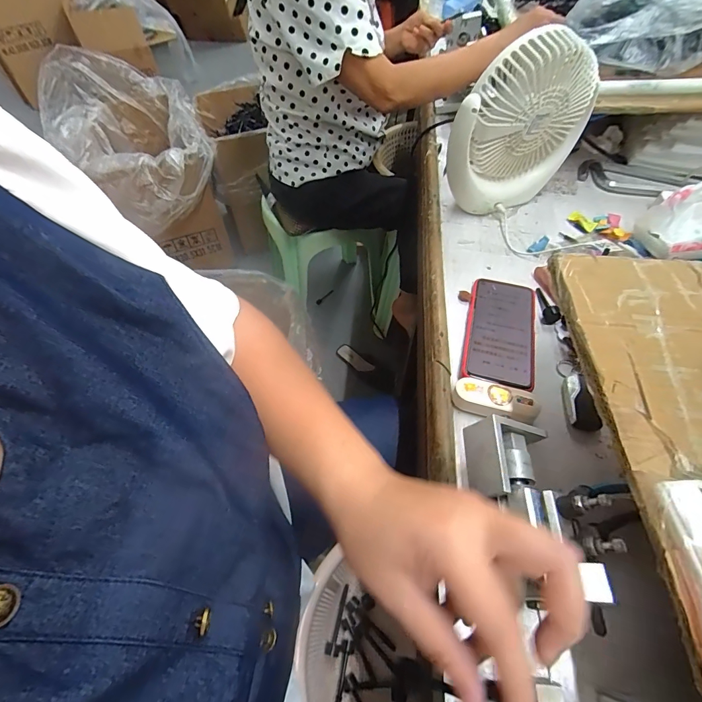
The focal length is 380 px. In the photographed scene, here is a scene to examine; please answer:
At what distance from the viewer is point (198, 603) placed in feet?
0.640

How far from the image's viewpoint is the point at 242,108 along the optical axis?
137.8 centimetres

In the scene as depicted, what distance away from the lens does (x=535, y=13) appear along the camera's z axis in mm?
599

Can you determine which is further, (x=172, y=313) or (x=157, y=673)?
(x=172, y=313)

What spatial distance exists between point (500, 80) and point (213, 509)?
530mm

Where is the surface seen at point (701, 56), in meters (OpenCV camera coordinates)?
(0.516, -0.434, 0.563)

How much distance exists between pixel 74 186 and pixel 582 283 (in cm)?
36.8

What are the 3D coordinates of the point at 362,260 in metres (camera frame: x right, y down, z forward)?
(0.049, -0.377, 1.591)

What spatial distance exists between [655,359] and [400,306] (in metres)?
0.811

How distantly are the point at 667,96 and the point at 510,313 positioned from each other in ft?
1.322

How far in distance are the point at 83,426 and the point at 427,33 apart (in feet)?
3.125

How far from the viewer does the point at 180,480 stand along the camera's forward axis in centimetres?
20.6

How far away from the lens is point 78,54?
124.5cm

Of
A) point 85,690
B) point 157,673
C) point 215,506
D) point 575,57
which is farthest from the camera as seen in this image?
point 575,57

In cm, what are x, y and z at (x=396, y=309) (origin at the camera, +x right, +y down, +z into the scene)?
(13.1, -11.9, 109.8)

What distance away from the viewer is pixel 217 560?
0.690 ft

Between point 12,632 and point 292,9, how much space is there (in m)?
0.805

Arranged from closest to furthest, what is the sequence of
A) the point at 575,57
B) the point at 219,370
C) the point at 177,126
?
the point at 219,370, the point at 575,57, the point at 177,126

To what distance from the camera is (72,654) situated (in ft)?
0.492

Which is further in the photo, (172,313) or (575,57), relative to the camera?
(575,57)

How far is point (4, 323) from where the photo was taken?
164 mm

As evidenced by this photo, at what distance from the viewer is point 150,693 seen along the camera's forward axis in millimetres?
169

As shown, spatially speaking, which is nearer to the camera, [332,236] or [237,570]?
[237,570]
